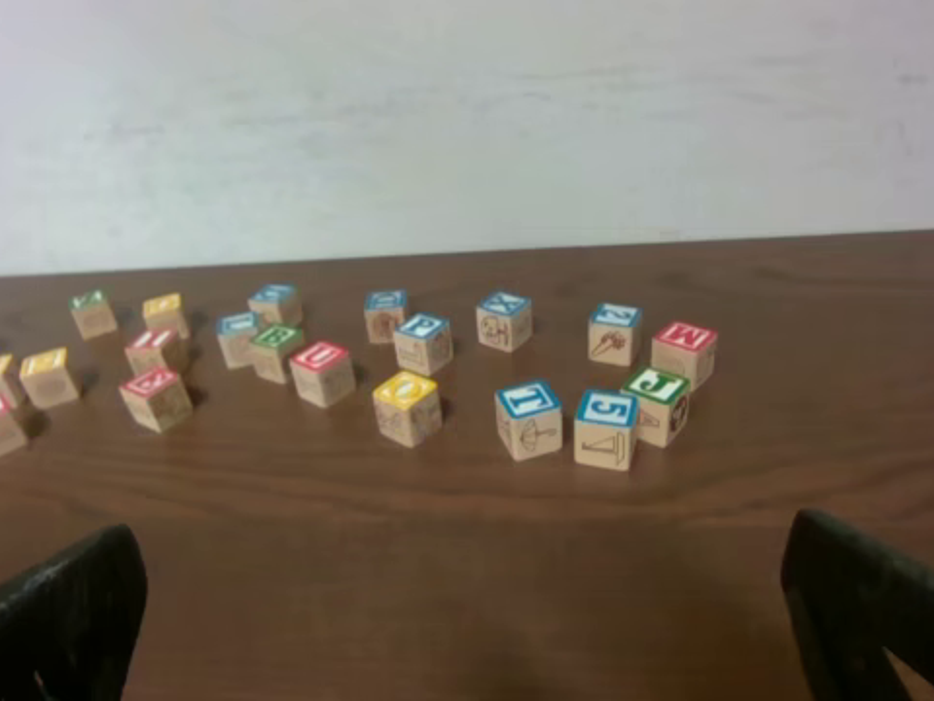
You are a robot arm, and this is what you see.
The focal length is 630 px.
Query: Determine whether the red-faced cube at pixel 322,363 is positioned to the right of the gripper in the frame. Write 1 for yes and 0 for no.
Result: 0
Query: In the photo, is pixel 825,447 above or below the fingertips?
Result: above
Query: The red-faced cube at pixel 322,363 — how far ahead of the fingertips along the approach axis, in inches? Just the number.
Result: 11.8
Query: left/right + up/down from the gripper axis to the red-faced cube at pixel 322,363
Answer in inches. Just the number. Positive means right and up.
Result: [-3.4, -4.4]
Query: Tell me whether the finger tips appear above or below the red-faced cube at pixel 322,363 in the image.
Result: below
